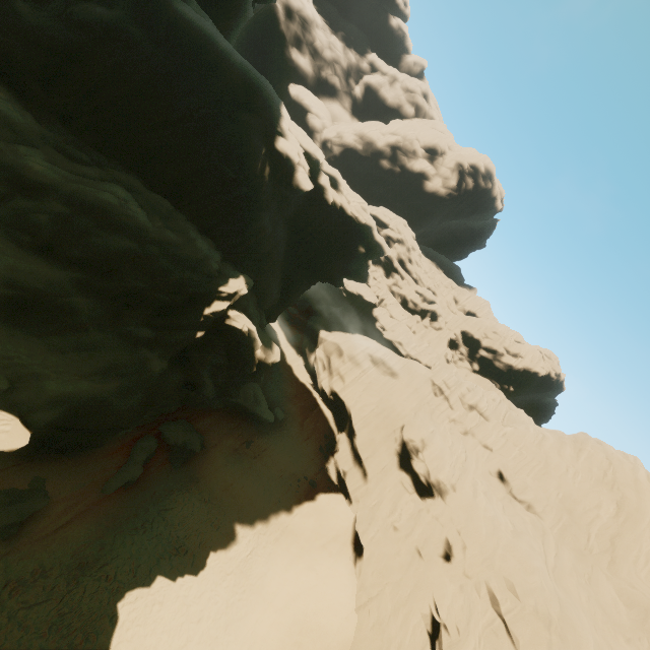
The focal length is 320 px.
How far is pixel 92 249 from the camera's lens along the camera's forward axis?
13.9 m

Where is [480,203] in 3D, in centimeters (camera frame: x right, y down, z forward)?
(3733, -2906, 7781)

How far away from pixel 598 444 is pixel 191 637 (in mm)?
40347

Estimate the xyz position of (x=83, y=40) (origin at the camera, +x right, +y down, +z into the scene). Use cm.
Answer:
(-1148, -1356, 1547)

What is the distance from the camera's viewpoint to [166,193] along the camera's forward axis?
20594 millimetres

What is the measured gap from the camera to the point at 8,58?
565 inches

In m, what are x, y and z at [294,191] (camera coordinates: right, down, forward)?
(-2.27, -9.80, 23.86)

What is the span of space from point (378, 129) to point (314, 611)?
81.2 meters

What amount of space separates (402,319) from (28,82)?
142 ft

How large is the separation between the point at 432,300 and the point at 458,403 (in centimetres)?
2021

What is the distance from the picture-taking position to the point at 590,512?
27.2 m

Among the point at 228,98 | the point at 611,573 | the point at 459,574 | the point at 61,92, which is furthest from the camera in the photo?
the point at 611,573

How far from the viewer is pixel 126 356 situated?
1423 cm

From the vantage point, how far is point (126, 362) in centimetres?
1416

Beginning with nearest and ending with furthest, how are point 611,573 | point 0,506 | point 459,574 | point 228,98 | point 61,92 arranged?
1. point 0,506
2. point 61,92
3. point 228,98
4. point 459,574
5. point 611,573

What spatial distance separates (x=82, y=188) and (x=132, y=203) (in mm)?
2355

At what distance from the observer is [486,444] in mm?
34125

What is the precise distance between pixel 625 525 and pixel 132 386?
3691 centimetres

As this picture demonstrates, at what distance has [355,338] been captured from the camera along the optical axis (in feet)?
147

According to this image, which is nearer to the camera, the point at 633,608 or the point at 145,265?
the point at 145,265

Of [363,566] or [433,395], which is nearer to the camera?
[363,566]

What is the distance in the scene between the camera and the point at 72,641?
1314cm

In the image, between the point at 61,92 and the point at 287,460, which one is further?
the point at 287,460
